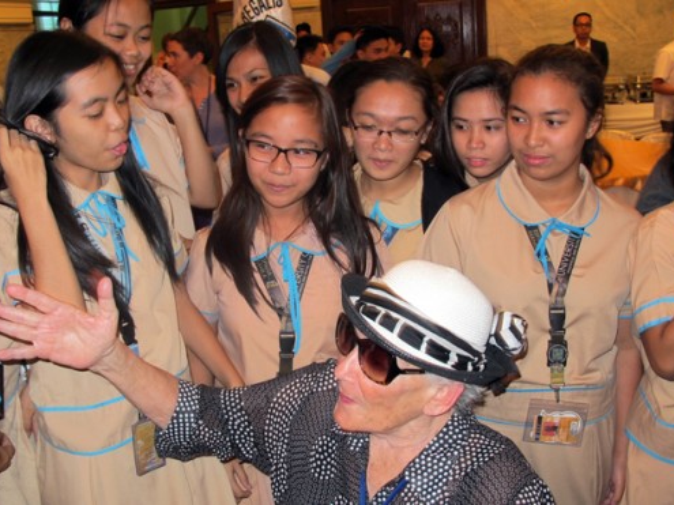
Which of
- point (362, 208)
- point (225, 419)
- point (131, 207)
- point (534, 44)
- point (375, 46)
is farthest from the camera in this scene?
point (534, 44)

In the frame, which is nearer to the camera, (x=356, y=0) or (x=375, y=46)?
(x=375, y=46)

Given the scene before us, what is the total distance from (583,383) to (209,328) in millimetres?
1239

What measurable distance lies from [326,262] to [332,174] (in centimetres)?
34

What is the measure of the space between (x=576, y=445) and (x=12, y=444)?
1769mm

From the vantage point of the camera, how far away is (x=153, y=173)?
2.92 m

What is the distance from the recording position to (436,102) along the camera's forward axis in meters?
3.20

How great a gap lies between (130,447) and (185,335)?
44 centimetres

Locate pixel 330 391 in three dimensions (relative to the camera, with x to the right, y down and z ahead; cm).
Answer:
(-2, 35, 195)

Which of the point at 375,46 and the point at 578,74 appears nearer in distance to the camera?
the point at 578,74

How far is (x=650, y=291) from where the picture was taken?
2376 mm

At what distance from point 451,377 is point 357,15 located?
12.3m

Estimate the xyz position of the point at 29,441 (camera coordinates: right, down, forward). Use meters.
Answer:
(-0.93, 0.57, 2.36)

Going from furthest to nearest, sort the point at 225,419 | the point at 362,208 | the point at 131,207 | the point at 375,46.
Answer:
the point at 375,46
the point at 362,208
the point at 131,207
the point at 225,419

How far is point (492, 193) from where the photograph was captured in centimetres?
269

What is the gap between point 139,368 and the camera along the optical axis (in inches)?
75.8

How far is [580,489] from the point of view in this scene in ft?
8.48

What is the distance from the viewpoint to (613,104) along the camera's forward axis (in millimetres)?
9908

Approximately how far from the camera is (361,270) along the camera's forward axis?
2672 millimetres

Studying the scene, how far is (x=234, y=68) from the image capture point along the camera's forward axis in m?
3.67

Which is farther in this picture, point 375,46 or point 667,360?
point 375,46

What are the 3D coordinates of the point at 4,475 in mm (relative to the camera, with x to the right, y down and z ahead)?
(-991, 666, 2324)

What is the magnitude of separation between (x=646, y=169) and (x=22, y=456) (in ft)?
16.7
